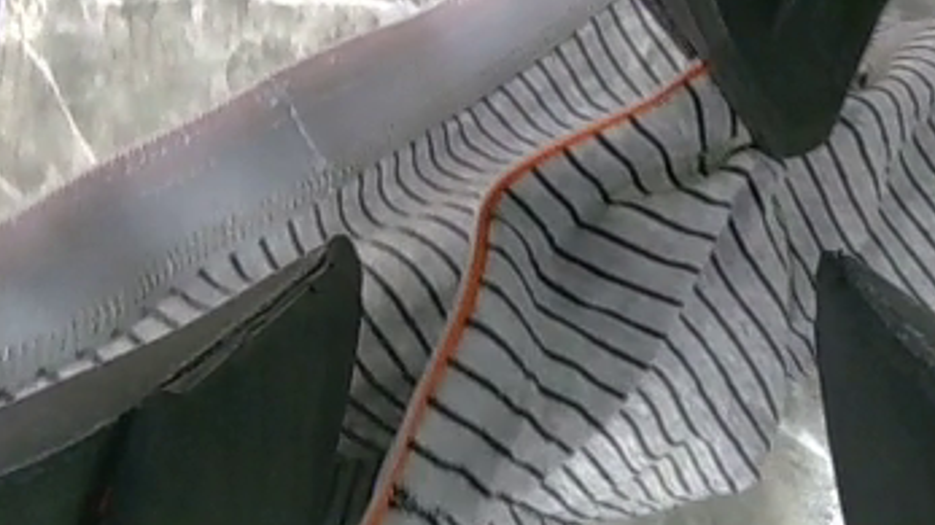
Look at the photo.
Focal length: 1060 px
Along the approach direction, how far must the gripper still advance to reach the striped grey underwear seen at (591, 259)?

Ignoring sideways offset, the striped grey underwear seen at (591, 259) is ahead of the fingertips along the approach axis by 3.2cm.

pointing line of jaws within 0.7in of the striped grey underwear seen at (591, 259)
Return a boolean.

false

